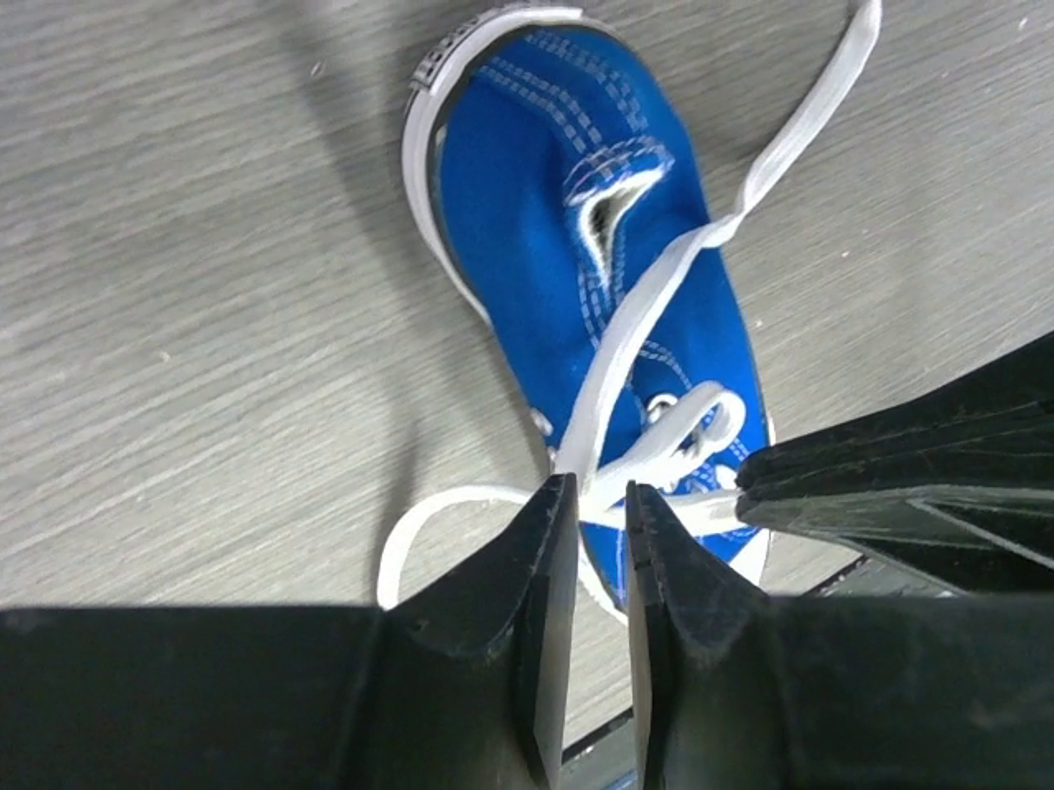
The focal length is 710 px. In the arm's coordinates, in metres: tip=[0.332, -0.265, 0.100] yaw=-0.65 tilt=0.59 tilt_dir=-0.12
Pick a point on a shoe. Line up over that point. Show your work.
Shoe: at (544, 278)
Going straight down, the gripper lands at: (455, 324)
Gap right in the picture ≈ 0.003 m
Gap up in the picture ≈ 0.035 m
Picture right, in the arm's axes = (cos(yaw), sin(yaw)) = (cos(-0.65), sin(-0.65)) = (0.796, -0.605)
Picture up, in the arm's axes = (-sin(yaw), cos(yaw)) = (0.605, 0.796)
Move = gap right · picture right + gap up · picture up = 0.003 · (0.796, -0.605) + 0.035 · (0.605, 0.796) = (0.024, 0.026) m
Target = tip + move = (0.332, -0.265) + (0.024, 0.026) = (0.356, -0.239) m
Length of the move = √(0.024² + 0.026²) = 0.035 m
Already lined up (within 0.02 m)? 0.035 ≥ 0.02, so no
